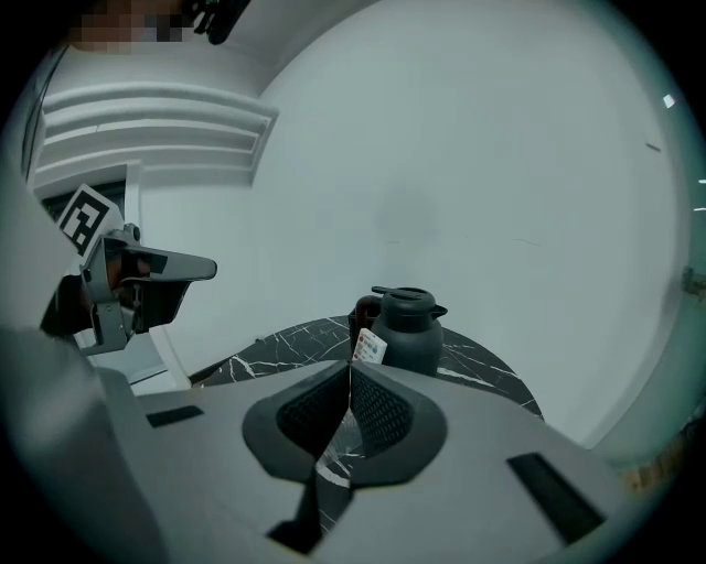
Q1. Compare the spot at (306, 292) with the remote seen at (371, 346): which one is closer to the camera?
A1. The remote seen at (371, 346), by the look of it.

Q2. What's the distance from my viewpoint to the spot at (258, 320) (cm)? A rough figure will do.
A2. 145 centimeters, roughly.

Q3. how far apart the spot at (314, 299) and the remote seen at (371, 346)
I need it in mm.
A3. That's roughly 818 millimeters.

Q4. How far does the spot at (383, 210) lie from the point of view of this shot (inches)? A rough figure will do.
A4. 24 inches, roughly.

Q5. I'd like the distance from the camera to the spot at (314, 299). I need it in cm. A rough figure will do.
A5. Somewhere near 100 centimeters.

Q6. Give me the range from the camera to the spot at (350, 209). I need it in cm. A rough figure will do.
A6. I'd say 69 centimeters.

